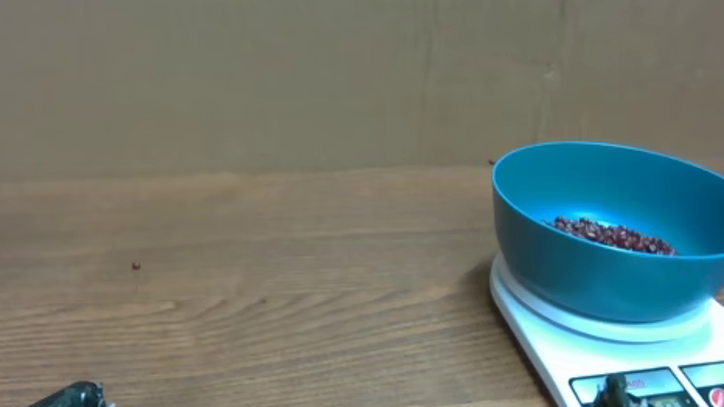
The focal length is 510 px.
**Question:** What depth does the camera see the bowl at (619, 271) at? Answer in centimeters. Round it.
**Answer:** 28

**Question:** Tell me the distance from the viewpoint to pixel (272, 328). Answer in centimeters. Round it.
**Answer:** 36

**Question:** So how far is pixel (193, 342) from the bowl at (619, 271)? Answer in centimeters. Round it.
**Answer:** 27

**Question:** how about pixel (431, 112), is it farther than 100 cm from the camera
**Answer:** No.

